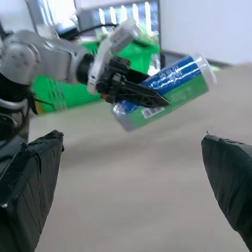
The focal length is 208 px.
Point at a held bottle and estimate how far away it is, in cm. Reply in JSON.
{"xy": [166, 89], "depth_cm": 30.5}
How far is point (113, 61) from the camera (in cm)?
30.5
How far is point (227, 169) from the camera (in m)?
0.078
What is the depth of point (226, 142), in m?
0.083
